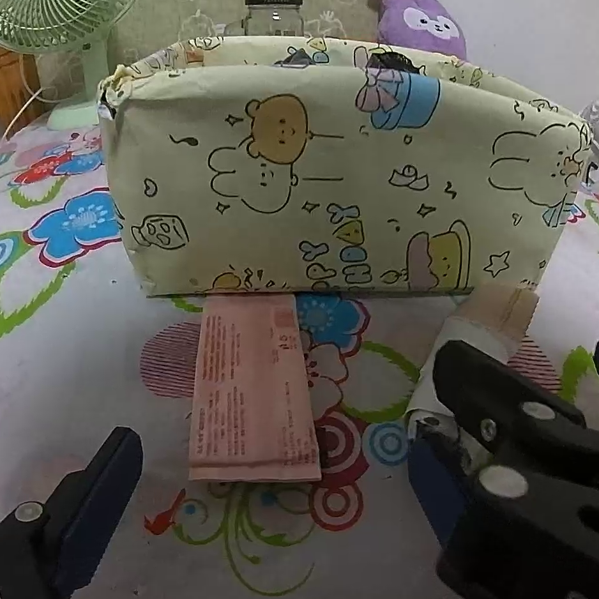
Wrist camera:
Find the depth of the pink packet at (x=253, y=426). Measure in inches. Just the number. 4.7
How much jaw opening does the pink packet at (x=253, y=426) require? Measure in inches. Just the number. 1.5
